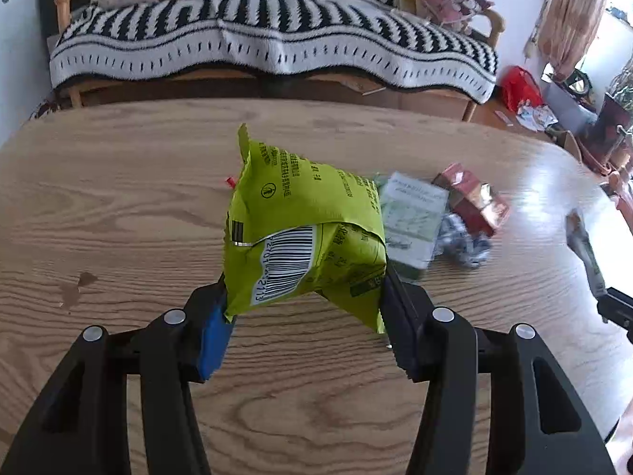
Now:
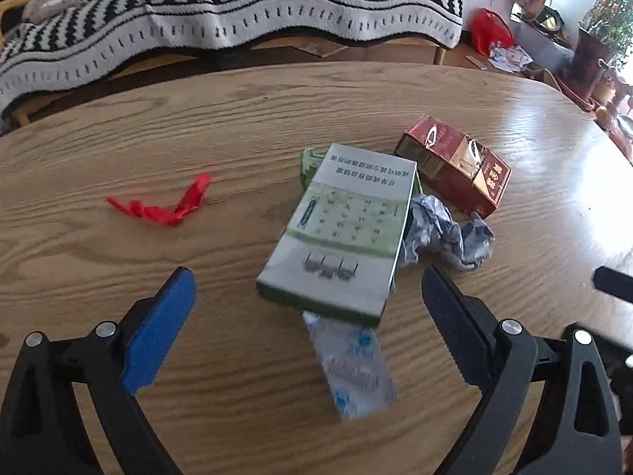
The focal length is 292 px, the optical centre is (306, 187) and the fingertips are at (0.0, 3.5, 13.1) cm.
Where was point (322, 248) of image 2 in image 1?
[389, 232]
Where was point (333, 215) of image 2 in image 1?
[395, 215]
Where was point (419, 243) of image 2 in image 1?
[444, 242]
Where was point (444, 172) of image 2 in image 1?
[463, 203]
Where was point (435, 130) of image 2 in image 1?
[461, 174]
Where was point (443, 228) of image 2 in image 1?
[460, 236]
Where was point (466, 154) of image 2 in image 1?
[480, 193]
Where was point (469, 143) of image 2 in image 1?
[483, 186]
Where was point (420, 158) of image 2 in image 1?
[449, 190]
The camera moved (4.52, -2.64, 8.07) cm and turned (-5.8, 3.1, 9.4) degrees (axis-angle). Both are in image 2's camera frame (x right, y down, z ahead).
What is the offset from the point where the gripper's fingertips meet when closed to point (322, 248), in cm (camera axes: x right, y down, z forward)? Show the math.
Match in image 1: (389, 232)
Lens distortion: small
Corrected for the turn = (389, 232) rotated by (5.8, -3.1, -9.4) degrees = (375, 189)
Shift in y = 189 - 248 = -59 px
Pixels from centre = 189 - 187 = 2 px
Depth = (focal length * move down - pixels from centre * move ahead) / shift = (292 * (-2.64) - 2 * 8.07) / (-59) = (-770.88 - 16.14) / (-59) = -787.02 / (-59) = 13.3 cm
Right of the camera = (x - centre x) * depth / focal length = (322 - 306) * 13.3 / 292 = 0.7 cm
Down from the camera = (y - centre y) * depth / focal length = (248 - 187) * 13.3 / 292 = 2.8 cm
From the fingertips = (right, down, depth) - fingertips = (0.7, 2.8, 13.3) - (0.0, 3.5, 13.1) = (0.7, -0.7, 0.2) cm
Would closing now pinch that exact spot? yes
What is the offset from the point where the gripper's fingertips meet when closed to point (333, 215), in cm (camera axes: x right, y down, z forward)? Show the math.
Match in image 1: (395, 215)
Lens distortion: too large to triangulate
Depth by eye ~ 14.5 cm
Right of the camera = (x - centre x) * depth / focal length = (333 - 306) * 14.5 / 292 = 1.3 cm
Down from the camera = (y - centre y) * depth / focal length = (215 - 187) * 14.5 / 292 = 1.4 cm
From the fingertips = (right, down, depth) - fingertips = (1.3, 1.4, 14.5) - (0.0, 3.5, 13.1) = (1.3, -2.1, 1.4) cm
Would closing now pinch that exact spot? no
